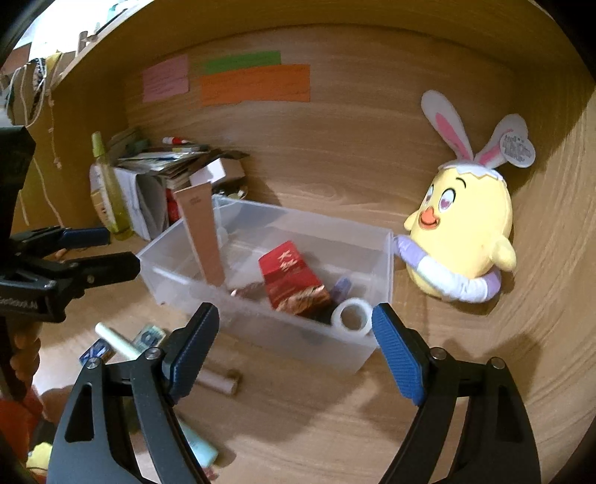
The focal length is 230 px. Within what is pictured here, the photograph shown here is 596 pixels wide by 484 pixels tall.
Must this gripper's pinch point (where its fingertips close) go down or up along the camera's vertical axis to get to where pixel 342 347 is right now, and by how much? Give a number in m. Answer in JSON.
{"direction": "down", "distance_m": 0.044}

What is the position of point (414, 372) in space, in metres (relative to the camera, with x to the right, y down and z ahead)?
(0.042, 0.043, 0.063)

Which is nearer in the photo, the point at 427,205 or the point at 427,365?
the point at 427,365

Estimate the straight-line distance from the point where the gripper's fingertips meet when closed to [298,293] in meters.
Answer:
0.09

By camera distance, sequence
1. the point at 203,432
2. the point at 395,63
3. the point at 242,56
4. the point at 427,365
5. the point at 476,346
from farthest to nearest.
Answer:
the point at 242,56 → the point at 395,63 → the point at 476,346 → the point at 203,432 → the point at 427,365

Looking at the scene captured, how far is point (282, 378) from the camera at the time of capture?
7.67 inches

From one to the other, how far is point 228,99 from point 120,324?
393 millimetres

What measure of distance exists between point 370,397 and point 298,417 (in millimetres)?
70

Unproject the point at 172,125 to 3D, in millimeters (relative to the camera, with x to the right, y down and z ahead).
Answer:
(-259, -261, 392)

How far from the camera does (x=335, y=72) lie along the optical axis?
0.866 feet

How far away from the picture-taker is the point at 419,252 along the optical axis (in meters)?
0.23

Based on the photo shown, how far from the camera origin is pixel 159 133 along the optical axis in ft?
1.34

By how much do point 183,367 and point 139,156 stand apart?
0.43 m

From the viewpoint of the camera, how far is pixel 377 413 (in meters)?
0.16

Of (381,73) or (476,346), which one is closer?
(476,346)

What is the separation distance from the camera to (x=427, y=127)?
26.5 centimetres

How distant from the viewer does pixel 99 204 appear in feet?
1.09

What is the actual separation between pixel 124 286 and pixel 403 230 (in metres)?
0.47

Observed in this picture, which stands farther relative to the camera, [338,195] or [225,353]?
[338,195]

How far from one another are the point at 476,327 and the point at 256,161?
442 mm

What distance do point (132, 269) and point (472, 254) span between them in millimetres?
303

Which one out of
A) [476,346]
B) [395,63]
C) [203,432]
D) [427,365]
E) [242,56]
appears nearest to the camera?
[427,365]

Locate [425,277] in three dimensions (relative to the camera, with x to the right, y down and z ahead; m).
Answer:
(0.139, 0.032, 0.214)

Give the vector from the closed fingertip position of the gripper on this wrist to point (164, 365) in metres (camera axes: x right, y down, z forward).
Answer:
(-0.046, 0.004, -0.066)

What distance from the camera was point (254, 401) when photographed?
17.4cm

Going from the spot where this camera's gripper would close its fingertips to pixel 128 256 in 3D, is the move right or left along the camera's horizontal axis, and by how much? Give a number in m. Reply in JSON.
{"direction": "left", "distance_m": 0.108}

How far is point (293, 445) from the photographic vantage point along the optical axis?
0.460ft
